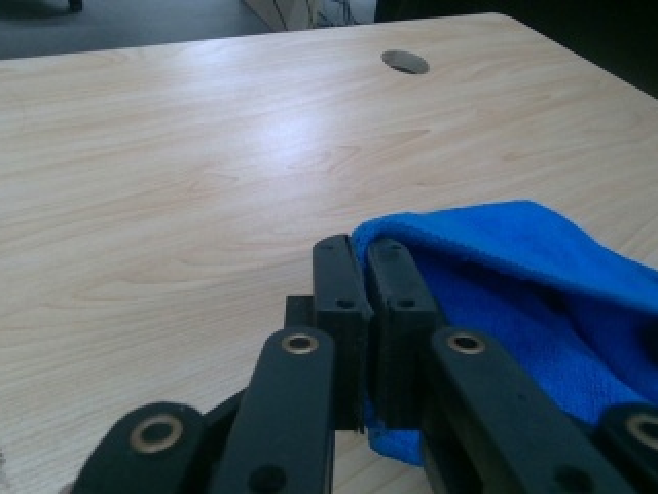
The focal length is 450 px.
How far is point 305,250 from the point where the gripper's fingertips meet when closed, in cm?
14.4

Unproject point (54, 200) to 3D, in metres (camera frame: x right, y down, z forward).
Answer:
(-0.155, -0.026, 0.244)

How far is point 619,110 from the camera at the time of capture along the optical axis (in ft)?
1.531

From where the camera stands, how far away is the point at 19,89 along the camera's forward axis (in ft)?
0.999

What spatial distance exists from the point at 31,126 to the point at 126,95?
6.9 centimetres

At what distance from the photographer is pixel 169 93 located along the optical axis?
0.336 m

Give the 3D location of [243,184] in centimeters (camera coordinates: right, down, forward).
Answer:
(-5.5, -4.0, 28.4)

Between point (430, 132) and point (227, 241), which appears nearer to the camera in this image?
point (227, 241)

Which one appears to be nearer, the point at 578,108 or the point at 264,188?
the point at 264,188

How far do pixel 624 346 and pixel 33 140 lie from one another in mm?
353

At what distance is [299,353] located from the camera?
70mm

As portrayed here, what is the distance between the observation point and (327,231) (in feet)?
0.882

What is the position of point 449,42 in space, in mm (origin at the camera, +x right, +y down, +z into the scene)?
(134, -229, 504)

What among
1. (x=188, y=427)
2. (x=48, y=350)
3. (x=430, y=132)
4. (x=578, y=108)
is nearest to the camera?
(x=188, y=427)

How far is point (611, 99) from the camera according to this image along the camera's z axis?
47.8 centimetres

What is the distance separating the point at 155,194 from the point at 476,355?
0.777 ft

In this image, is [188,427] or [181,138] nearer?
[188,427]

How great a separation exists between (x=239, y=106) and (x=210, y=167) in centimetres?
8.0

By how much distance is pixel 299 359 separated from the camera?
6.8cm

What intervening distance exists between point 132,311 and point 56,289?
3.9 centimetres

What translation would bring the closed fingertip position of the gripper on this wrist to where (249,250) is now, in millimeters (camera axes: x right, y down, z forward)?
(-49, -6, 135)

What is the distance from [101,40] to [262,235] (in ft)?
5.232

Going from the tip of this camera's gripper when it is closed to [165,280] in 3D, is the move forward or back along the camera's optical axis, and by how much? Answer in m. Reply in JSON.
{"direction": "forward", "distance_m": 0.110}

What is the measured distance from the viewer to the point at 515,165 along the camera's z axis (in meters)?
0.358

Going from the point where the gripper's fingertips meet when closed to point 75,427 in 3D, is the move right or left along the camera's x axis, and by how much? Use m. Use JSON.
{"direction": "left", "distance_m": 0.105}

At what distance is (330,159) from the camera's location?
0.317 metres

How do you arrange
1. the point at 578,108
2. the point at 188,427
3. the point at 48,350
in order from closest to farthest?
the point at 188,427, the point at 48,350, the point at 578,108
